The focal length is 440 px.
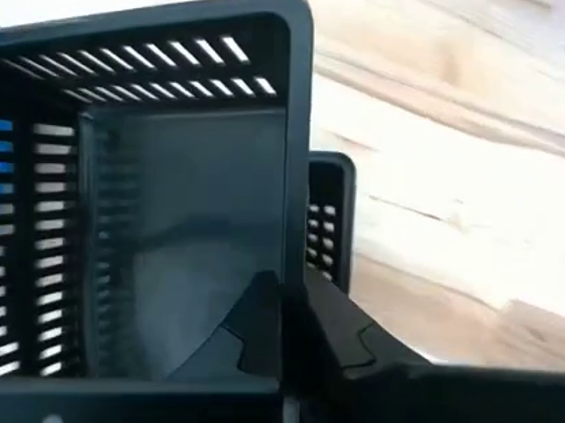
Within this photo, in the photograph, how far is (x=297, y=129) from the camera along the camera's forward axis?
8.7cm

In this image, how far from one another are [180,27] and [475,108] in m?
0.187

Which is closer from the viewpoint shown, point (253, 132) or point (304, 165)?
point (304, 165)

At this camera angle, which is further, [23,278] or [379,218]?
[379,218]

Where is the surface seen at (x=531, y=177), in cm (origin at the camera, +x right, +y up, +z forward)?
(12.5, 1.7, 23.7)

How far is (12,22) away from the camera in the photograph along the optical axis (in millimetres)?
223

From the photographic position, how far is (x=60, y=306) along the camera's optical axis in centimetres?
14.3

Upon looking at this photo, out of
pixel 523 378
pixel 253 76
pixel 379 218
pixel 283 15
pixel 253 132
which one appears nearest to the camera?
pixel 523 378

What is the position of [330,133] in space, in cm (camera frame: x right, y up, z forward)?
(2.4, 4.0, 23.2)

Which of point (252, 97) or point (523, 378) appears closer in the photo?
point (523, 378)

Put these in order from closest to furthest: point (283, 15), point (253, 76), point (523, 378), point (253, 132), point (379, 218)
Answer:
point (523, 378), point (283, 15), point (253, 76), point (253, 132), point (379, 218)

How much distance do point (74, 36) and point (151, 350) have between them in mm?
105

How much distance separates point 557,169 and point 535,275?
0.055 metres

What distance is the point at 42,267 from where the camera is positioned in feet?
0.450

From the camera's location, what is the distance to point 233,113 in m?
0.141

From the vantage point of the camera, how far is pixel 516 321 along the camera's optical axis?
0.782 feet

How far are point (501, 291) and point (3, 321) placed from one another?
0.745 feet

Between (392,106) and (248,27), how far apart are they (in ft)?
0.513

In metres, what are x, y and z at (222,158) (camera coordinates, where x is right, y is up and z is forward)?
(-0.020, 0.017, 0.143)

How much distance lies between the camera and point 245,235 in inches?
5.62

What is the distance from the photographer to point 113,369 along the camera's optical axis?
0.503 feet

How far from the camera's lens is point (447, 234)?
0.236m

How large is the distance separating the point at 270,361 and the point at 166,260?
0.094 meters
